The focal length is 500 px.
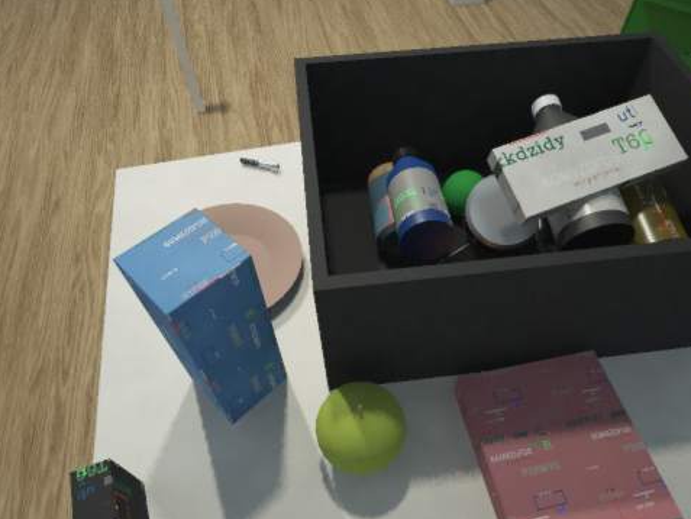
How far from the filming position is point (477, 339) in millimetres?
439

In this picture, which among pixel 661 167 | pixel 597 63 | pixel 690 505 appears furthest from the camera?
pixel 597 63

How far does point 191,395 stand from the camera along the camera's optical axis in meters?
0.491

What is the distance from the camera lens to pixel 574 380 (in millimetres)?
452

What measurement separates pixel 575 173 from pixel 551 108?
11.9cm

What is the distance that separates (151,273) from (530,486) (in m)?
0.336

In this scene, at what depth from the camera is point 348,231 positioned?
0.614 metres

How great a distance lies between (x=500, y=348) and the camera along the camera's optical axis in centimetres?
45.7

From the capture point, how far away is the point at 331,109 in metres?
0.582

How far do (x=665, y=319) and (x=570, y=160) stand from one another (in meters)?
0.171

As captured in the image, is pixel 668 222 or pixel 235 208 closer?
pixel 668 222

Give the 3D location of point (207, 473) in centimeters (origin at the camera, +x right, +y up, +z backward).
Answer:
(-12.3, -19.1, -44.3)

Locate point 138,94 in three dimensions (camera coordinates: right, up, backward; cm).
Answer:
(-83.4, 66.0, -211.0)

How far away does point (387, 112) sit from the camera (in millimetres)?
592

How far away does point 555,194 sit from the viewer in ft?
1.494

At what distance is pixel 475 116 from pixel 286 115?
149.2 cm

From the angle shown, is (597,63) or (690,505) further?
(597,63)
